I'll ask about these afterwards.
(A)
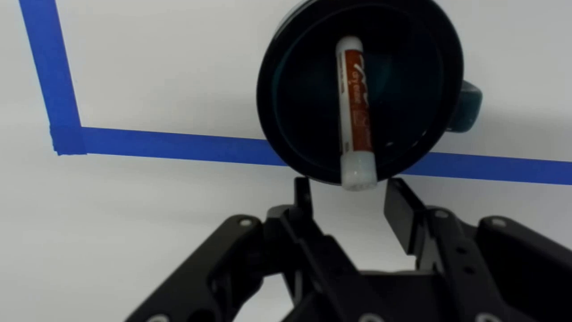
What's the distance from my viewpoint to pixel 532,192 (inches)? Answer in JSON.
{"result_in": 12.1}

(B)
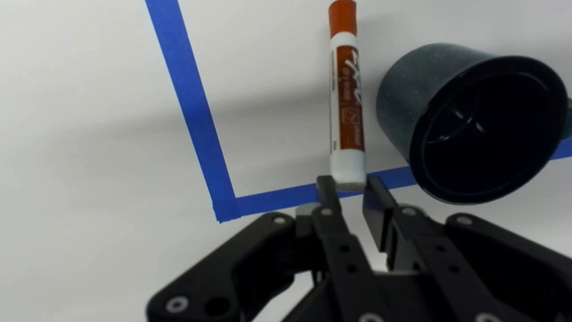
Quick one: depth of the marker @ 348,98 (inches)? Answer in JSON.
{"result_in": 7.3}

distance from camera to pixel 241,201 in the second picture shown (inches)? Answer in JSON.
{"result_in": 13.1}

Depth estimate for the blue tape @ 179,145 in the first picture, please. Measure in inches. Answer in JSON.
{"result_in": 10.7}

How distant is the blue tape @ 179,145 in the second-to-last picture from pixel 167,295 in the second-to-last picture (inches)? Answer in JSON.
{"result_in": 7.9}

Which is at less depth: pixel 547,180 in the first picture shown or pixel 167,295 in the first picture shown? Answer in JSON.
{"result": "pixel 167,295 in the first picture shown"}

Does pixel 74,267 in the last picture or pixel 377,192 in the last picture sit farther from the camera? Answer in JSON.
{"result": "pixel 74,267 in the last picture"}

